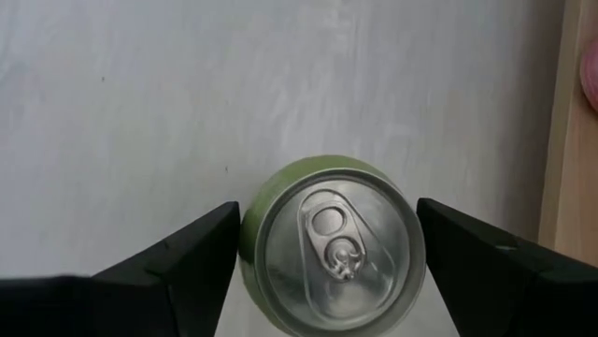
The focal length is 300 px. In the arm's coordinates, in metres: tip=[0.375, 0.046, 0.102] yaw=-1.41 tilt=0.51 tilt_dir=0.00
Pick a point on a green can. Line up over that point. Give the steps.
Green can: at (332, 247)
Going straight down, the gripper lands at: (325, 219)
Error right in the picture ≈ -0.001 m
Error up in the picture ≈ -0.008 m
Picture right, in the arm's axes = (cos(yaw), sin(yaw)) = (cos(-1.41), sin(-1.41)) = (0.160, -0.987)
Picture up, in the arm's axes = (-sin(yaw), cos(yaw)) = (0.987, 0.160)
Move = error right × picture right + error up × picture up = -0.001 × (0.160, -0.987) + (-0.008) × (0.987, 0.160) = (-0.008, 0.000) m
Goal = tip + move = (0.375, 0.046) + (-0.008, 0.000) = (0.367, 0.046) m
Distance to move = √((-0.008)² + 0.000²) = 0.008 m
Lined up before moving (within 0.02 m)? 0.008 < 0.02, so yes
